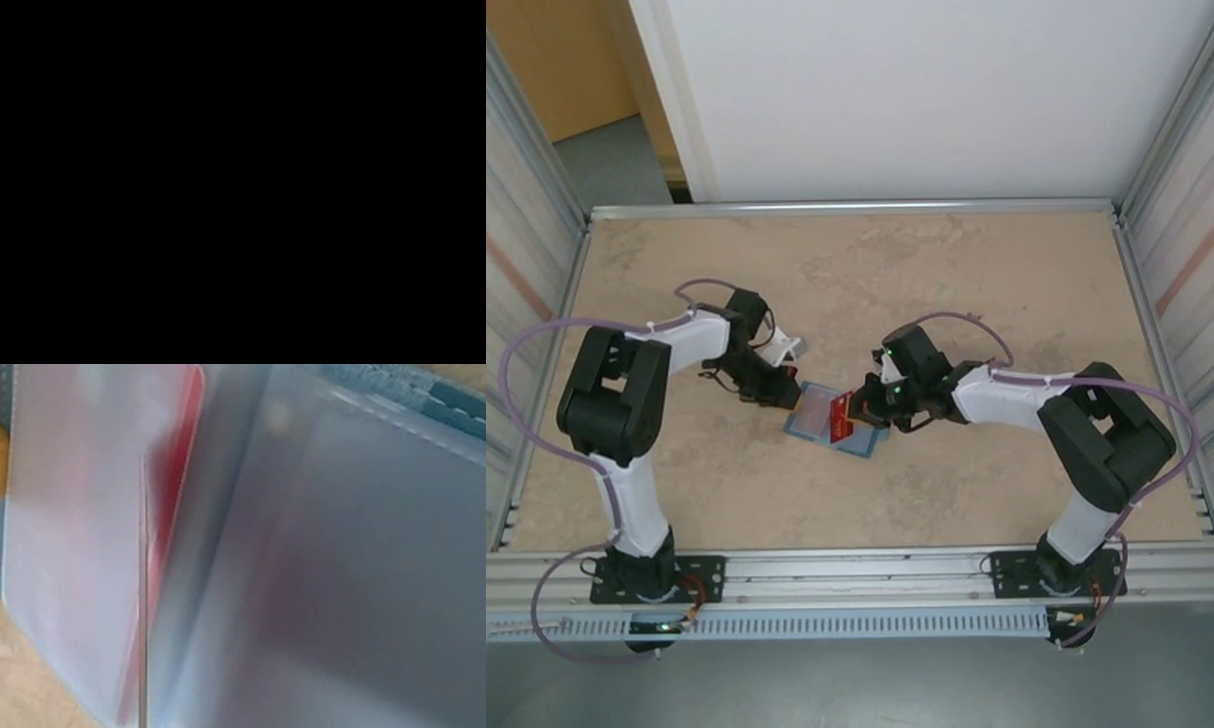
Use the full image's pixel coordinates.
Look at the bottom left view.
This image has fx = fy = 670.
Query: quick q: point column 382, row 635 farther from cam than the frosted sleeves seen at column 80, row 522? Yes or no?
Result: No.
Query: I'm trying to tell which is farther from the camera, point column 254, row 619 or point column 454, row 679. Answer in a sentence.
Result: Point column 254, row 619 is more distant.
Query: Estimate the camera's range to point column 446, row 380. (Unit: m) Tell me briefly.
Result: Approximately 0.095 metres.
Query: Next: point column 420, row 536 or point column 44, row 586, which is closer to the camera? Answer in a sentence.
Result: The nearer one is point column 420, row 536.
Query: dist the frosted sleeves seen at column 80, row 522 to point column 420, row 536, in m? Tell me briefly.
Result: Best guess: 0.072 metres.
Query: For this image, determine the depth of point column 61, row 449. (Unit: m) Answer in a sentence.
Result: Point column 61, row 449 sits about 0.138 metres away.
